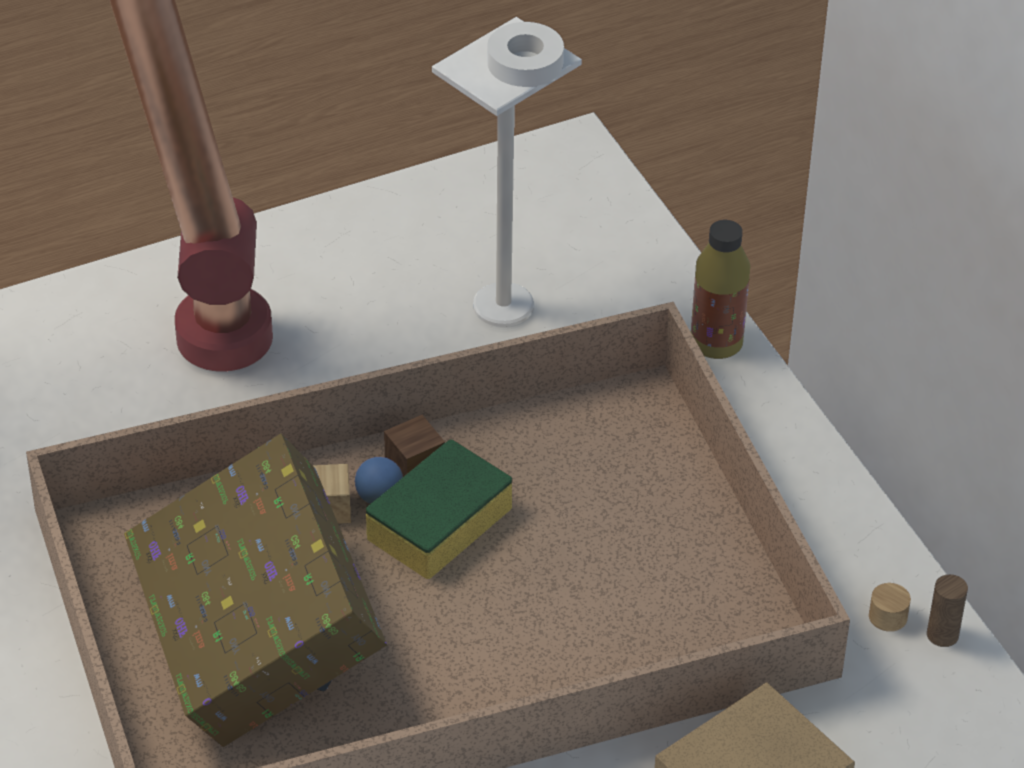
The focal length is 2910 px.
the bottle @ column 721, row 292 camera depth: 8.7 feet
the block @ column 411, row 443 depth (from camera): 8.4 feet
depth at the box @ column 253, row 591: 7.8 feet
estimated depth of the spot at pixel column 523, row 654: 8.0 feet
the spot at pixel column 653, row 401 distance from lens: 8.7 feet
